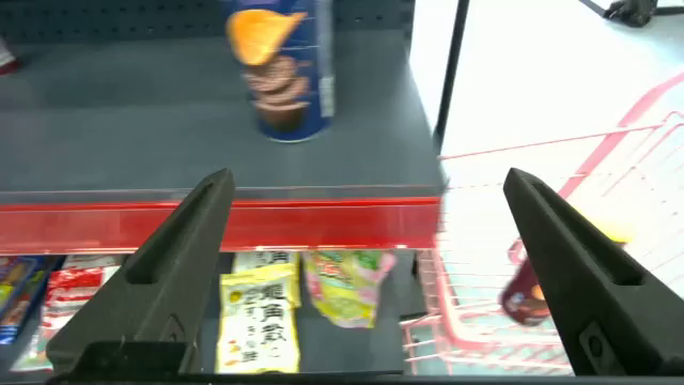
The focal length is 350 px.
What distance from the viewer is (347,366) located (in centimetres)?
48.4

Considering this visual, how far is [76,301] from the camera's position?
1.651 feet

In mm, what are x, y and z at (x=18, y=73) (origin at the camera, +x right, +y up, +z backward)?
(-320, 117, -344)

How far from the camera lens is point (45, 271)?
1.800 feet

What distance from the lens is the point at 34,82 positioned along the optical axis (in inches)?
12.97

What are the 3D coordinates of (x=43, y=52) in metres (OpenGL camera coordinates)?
(-0.321, 0.149, -0.374)

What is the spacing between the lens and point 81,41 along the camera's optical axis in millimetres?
408

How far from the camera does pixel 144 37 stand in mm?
410

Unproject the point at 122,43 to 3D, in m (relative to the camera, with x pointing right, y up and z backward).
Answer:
(-0.245, 0.165, -0.387)

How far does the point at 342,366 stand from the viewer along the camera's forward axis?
0.483 meters

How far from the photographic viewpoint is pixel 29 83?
0.328 m

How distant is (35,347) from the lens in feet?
1.642
